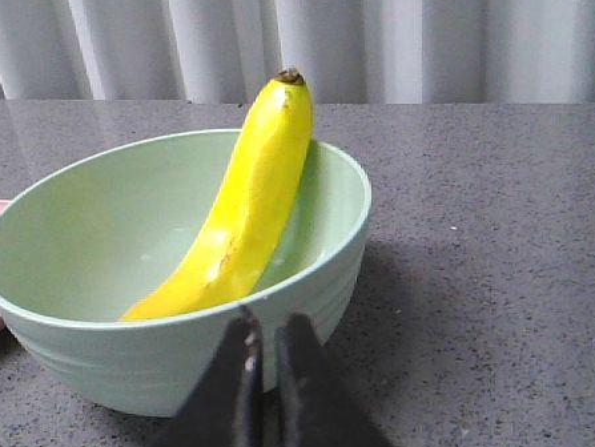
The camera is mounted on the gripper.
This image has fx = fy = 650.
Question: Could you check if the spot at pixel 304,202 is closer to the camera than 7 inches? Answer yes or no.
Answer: No.

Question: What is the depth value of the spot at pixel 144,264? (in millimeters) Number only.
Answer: 410

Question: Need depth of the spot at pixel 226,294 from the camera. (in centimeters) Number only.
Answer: 36.0

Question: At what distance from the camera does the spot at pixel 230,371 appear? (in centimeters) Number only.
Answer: 9.2

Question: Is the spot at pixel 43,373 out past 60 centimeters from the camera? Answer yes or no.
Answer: No.

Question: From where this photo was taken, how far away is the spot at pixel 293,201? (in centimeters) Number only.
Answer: 38.5

